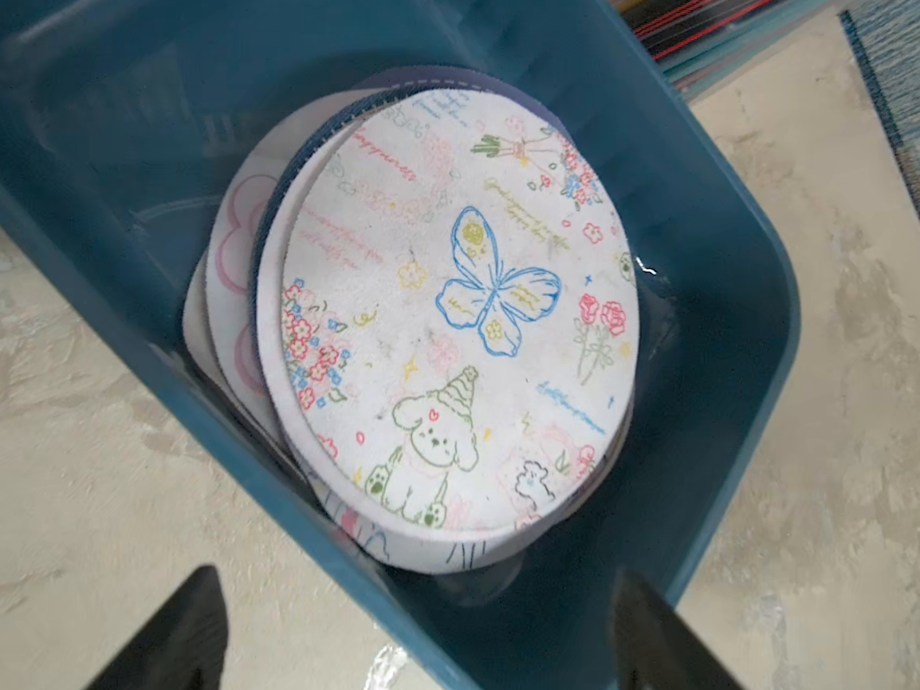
> Is the tool tip left of the teal plastic storage box @ (24,35)?
no
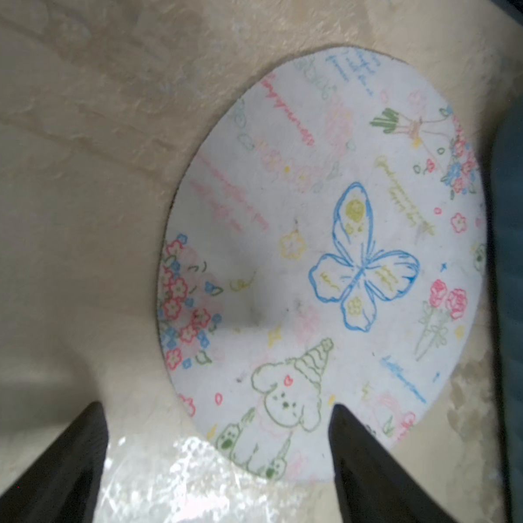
> Is the tool tip left of the butterfly coaster @ (318,271)?
yes
